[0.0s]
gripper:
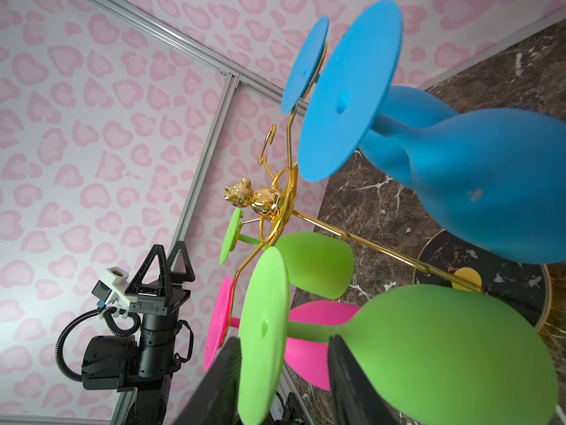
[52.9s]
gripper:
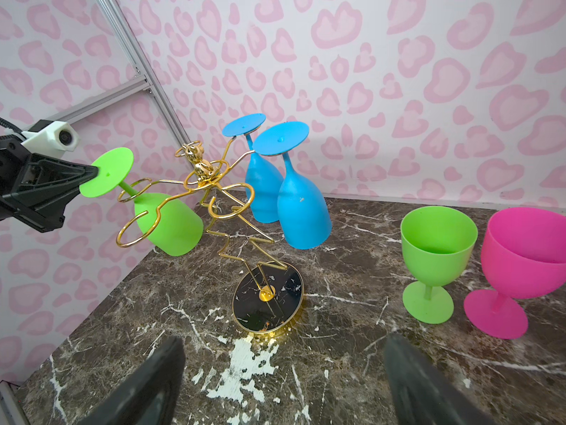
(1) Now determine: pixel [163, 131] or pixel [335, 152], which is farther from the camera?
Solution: Of pixel [163, 131] and pixel [335, 152], the camera is farther from pixel [163, 131].
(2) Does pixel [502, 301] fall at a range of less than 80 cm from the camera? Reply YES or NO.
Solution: YES
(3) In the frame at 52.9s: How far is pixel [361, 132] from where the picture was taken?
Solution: Pixel [361, 132] appears at a camera distance of 57.2 cm.
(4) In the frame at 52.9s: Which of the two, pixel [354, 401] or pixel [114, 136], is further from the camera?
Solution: Between pixel [354, 401] and pixel [114, 136], the object deeper in the scene is pixel [114, 136].
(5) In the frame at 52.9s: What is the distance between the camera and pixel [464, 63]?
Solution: From the lens, pixel [464, 63] is about 41.5 cm away.
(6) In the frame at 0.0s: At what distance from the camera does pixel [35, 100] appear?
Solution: The estimated depth of pixel [35, 100] from the camera is 60.5 cm.
